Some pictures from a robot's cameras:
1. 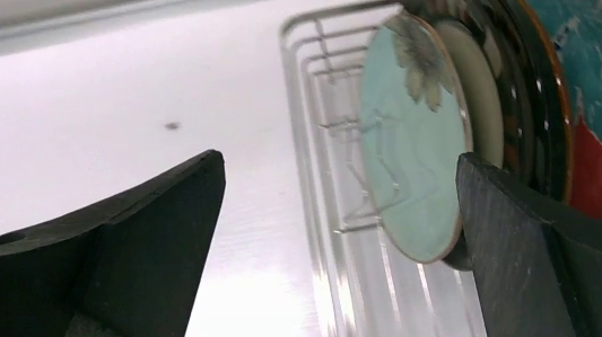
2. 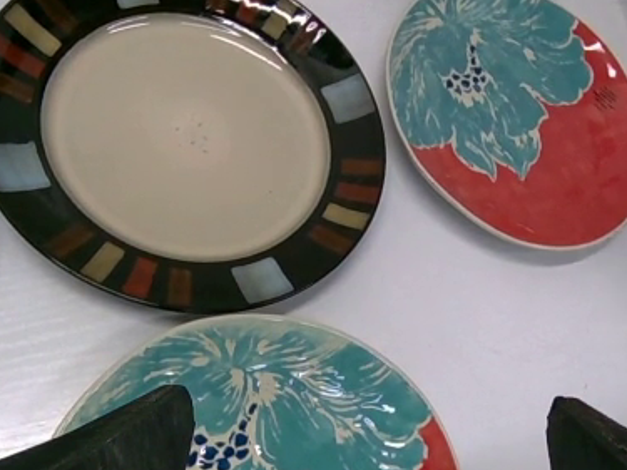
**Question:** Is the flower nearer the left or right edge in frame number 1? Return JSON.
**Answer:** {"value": "right"}

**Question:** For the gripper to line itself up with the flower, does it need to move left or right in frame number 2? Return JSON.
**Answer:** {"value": "right"}

